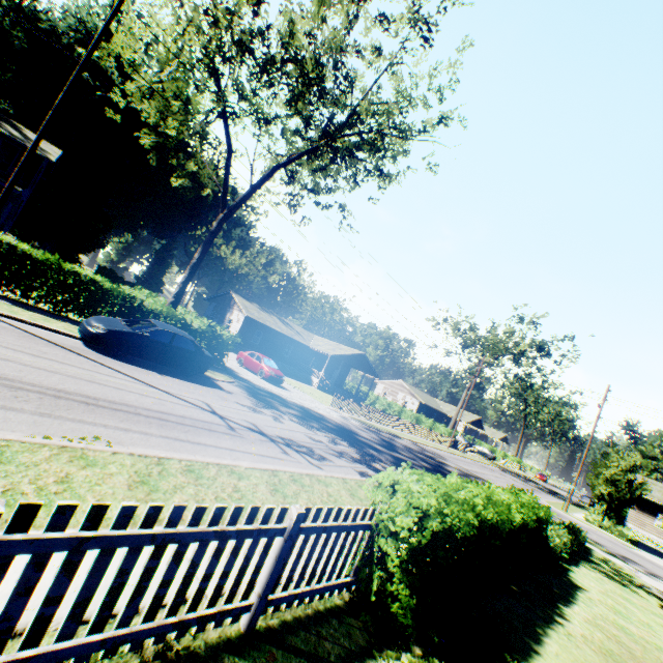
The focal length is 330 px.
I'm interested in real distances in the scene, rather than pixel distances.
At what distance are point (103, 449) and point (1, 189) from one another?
32396 millimetres

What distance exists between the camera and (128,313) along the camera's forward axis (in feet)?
52.7

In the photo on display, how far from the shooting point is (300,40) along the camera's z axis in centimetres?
1786

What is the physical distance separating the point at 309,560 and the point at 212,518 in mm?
1685

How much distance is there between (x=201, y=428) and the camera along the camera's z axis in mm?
8742

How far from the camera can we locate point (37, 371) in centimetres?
758

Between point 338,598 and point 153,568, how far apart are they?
2.99m

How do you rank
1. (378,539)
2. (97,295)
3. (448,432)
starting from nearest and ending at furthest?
(378,539) → (97,295) → (448,432)

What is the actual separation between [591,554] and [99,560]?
21.1 metres

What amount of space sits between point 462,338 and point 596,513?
83.6 feet

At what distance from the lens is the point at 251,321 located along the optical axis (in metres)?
38.3

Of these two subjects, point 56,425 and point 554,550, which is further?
point 554,550

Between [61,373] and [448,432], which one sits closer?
[61,373]

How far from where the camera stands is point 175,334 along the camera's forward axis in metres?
13.6

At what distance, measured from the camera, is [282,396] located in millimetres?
20719

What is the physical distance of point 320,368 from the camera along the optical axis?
155ft

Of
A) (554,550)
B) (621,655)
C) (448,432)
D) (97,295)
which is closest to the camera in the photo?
(621,655)

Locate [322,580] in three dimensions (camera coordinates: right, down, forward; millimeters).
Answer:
(-122, 3458, 4602)

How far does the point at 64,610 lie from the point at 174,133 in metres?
18.8

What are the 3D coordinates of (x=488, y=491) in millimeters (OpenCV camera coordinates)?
(3560, 3631, 7520)

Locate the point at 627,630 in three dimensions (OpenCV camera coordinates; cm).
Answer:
(732, 740, 820)

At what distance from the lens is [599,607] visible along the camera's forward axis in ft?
29.2

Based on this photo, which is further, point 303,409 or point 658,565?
point 658,565
